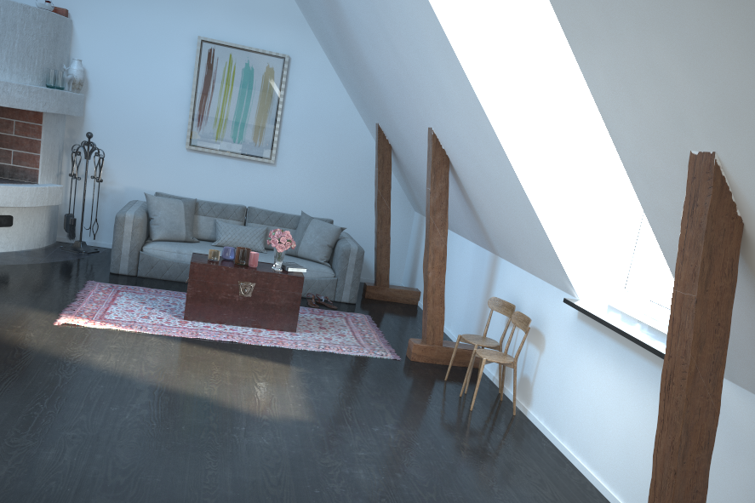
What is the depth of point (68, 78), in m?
7.546
